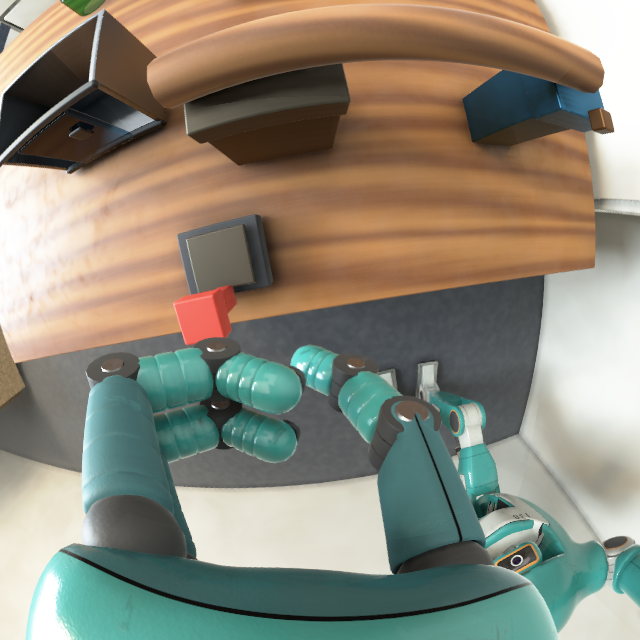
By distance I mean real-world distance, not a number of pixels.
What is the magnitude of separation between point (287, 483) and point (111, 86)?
1748mm

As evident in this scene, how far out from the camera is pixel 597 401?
2.557 feet

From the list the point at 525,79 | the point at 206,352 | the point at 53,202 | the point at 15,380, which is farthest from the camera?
the point at 15,380

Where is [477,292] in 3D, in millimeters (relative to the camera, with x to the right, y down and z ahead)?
(696, -121, 1124)

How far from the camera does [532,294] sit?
113.2cm

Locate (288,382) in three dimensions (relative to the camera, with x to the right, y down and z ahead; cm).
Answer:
(-0.9, 1.8, 7.9)

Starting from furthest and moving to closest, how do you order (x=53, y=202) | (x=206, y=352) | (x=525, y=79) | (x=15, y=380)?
1. (x=15, y=380)
2. (x=53, y=202)
3. (x=525, y=79)
4. (x=206, y=352)

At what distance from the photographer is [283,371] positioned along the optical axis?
80 millimetres

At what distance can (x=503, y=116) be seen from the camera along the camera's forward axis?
0.174 meters

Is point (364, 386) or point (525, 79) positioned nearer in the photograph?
point (364, 386)

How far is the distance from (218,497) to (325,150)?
179.7 centimetres

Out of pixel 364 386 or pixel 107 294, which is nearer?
pixel 364 386

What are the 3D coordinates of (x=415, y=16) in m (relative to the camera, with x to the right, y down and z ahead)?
(0.046, -0.147, 0.075)

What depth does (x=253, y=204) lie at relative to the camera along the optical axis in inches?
10.32

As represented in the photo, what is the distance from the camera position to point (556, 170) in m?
0.245

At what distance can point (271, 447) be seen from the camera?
85 millimetres

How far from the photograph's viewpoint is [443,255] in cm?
28.3

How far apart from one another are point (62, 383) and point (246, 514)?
1.383 meters

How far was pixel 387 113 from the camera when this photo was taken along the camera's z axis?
23.3cm

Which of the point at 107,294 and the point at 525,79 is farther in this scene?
the point at 107,294

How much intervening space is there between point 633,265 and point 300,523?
72.81 inches

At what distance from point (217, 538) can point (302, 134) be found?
66.03 inches

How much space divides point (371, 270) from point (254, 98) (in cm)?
19.9
